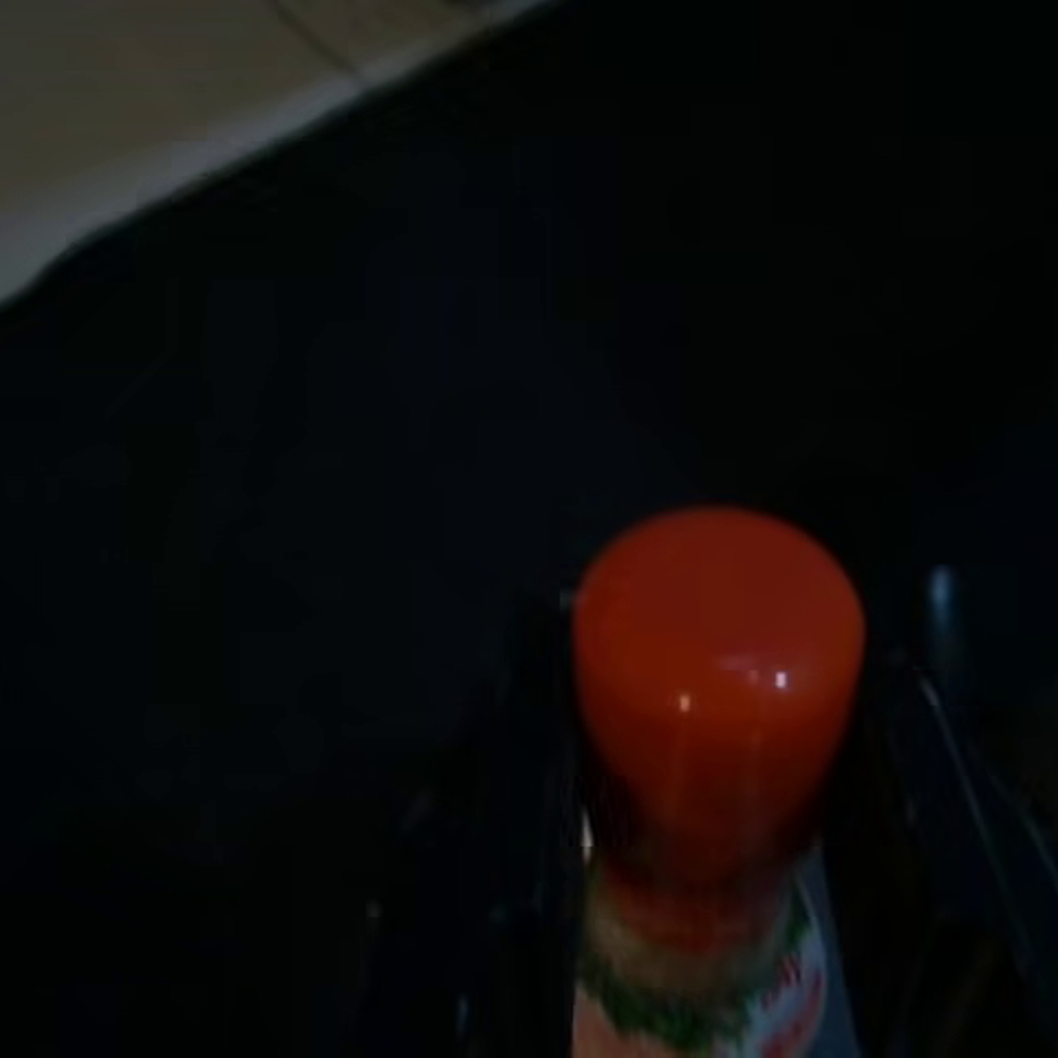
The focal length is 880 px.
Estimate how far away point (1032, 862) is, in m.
0.070
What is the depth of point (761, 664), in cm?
7.1
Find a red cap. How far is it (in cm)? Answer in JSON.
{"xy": [715, 627], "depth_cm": 7.4}
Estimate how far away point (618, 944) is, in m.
0.101
